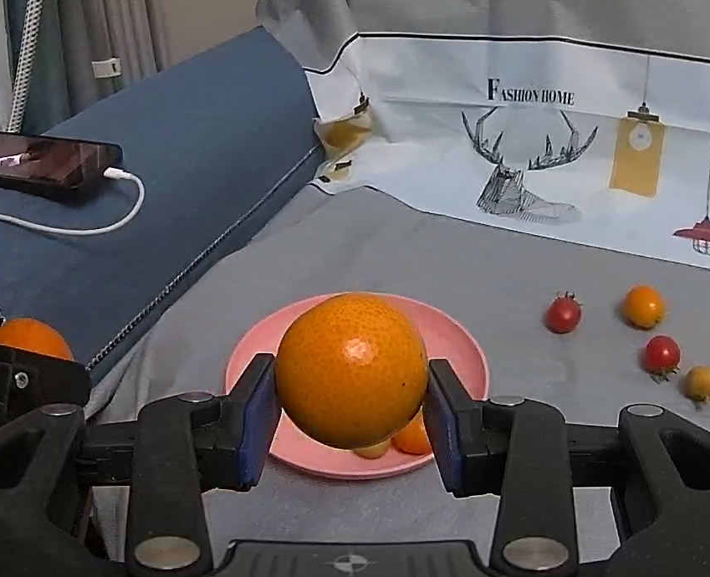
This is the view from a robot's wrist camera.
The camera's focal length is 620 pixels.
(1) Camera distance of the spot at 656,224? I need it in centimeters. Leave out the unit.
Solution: 66.0
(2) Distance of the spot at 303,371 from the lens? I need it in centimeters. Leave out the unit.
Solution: 12.8
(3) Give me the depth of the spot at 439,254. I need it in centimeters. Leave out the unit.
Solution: 65.0
